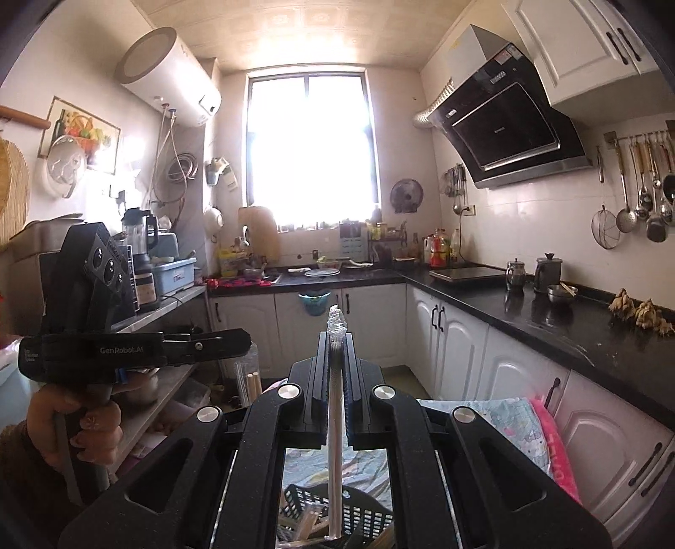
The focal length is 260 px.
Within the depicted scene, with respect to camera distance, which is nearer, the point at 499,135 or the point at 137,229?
the point at 137,229

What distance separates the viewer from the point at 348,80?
197.7 centimetres

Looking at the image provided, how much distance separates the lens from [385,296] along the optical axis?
1592mm

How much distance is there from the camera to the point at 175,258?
1389 millimetres

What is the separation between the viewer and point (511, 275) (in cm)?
100.3

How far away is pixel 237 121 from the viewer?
1.833 metres

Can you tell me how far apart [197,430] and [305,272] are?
5.827ft

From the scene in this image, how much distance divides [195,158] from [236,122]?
57.9 centimetres

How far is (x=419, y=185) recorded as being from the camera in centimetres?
201.7

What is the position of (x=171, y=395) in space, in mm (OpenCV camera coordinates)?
(-720, 518, 881)

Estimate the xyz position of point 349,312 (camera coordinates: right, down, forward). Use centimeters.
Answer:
(8.6, 21.5, 158.3)

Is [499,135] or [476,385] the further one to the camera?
[499,135]

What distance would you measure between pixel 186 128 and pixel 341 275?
5.341 feet

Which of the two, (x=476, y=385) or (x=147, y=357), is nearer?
(x=147, y=357)

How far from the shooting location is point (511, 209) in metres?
1.207

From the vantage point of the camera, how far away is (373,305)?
1.593m

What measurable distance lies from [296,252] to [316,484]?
5.929 feet
